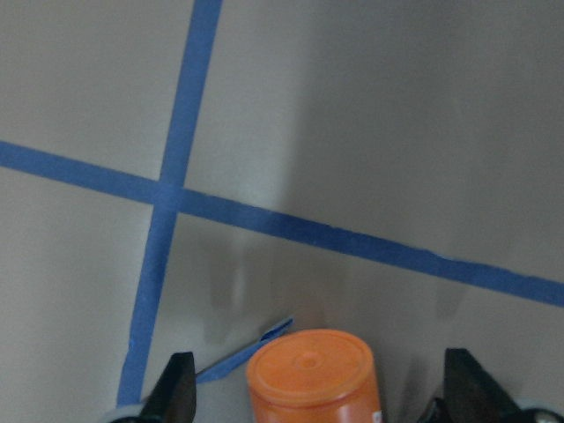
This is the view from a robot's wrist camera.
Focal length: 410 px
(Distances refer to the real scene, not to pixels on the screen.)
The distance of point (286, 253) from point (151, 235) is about 6 centimetres.
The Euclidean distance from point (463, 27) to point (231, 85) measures 9 centimetres.
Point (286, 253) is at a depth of 17 centimetres.
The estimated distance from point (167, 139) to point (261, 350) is 9 centimetres.
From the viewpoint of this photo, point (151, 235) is 17 centimetres away.
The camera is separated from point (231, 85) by 16 centimetres.
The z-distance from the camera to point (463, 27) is 15 centimetres.
